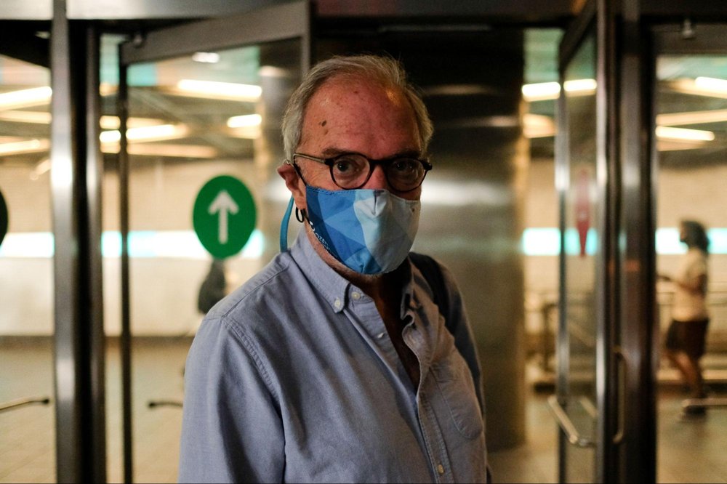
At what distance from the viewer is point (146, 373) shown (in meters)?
3.16

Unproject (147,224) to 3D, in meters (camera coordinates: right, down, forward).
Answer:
(-1.08, -0.09, 3.15)

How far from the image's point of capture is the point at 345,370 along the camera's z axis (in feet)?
3.51

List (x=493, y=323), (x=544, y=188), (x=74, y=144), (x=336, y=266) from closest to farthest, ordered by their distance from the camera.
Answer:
(x=336, y=266), (x=74, y=144), (x=493, y=323), (x=544, y=188)

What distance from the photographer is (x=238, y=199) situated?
3.08 metres

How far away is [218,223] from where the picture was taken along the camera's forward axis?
3.07 meters

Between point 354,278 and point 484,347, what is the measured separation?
2929 millimetres

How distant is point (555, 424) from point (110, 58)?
398 cm

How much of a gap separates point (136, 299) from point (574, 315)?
2163 millimetres

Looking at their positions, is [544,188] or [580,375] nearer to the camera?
[580,375]

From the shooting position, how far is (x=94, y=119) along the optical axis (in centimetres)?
294

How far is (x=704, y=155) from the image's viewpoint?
2.79 m

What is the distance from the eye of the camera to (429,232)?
3.94 m

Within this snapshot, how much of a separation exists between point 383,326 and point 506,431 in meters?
3.26

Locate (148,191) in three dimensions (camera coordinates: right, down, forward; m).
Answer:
(-1.08, -0.25, 3.15)

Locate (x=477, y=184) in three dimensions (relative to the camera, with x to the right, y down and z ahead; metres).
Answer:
(0.72, -0.36, 3.96)

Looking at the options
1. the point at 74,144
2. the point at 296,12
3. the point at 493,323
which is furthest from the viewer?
the point at 493,323

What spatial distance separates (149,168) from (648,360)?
2533 millimetres

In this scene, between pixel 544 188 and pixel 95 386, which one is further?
pixel 544 188

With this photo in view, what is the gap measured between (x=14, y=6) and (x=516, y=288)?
312 cm

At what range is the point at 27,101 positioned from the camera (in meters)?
2.93

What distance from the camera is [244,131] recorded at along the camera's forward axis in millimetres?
3104

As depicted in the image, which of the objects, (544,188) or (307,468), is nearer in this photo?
(307,468)
